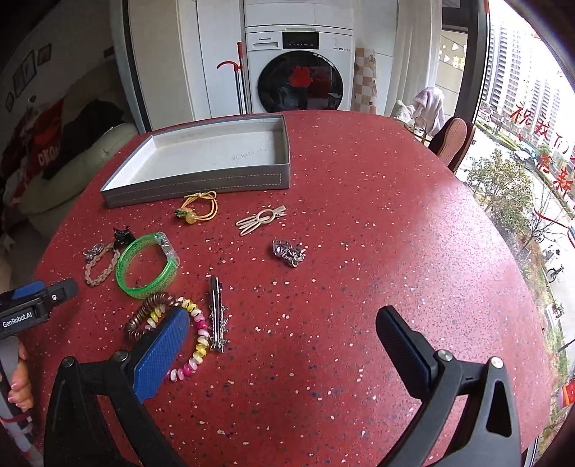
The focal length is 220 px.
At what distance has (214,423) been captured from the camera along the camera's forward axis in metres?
0.114

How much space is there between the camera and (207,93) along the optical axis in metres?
1.056

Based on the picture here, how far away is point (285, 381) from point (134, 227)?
254 millimetres

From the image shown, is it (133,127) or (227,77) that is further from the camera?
(227,77)

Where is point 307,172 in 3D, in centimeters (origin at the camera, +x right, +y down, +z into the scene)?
(3.6, -10.2, 29.8)

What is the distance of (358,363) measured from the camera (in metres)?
0.142

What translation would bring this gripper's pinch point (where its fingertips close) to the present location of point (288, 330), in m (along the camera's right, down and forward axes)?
(0.005, 0.029, 0.033)

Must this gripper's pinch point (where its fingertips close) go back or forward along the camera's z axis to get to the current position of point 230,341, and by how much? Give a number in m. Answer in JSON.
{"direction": "forward", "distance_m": 0.027}

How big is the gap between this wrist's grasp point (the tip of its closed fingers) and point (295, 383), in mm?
62

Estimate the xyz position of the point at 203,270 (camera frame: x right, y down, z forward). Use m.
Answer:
(-0.073, 0.023, 0.200)

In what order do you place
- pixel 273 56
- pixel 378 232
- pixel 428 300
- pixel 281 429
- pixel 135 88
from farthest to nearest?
pixel 273 56
pixel 135 88
pixel 378 232
pixel 428 300
pixel 281 429

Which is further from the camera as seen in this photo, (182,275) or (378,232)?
(378,232)

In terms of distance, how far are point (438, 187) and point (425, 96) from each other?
660mm

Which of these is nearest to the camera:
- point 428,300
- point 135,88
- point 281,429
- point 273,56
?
point 281,429

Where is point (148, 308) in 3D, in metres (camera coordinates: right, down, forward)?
(-0.114, 0.054, 0.159)

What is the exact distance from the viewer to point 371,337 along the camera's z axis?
0.505ft

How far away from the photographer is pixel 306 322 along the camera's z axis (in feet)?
0.544

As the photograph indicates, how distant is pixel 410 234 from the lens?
22.0 cm

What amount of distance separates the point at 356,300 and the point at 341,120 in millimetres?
447

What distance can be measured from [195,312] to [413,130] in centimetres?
95.8

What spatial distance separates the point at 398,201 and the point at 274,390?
25.8 cm

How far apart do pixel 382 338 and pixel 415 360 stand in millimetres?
31

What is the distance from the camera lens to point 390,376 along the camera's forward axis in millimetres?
131

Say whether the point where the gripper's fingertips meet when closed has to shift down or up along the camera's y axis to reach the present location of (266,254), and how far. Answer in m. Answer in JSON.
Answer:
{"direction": "up", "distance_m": 0.028}

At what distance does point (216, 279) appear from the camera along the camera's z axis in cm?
17.7

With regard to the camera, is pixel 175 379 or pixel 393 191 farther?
pixel 393 191

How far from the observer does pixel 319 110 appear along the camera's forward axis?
0.501m
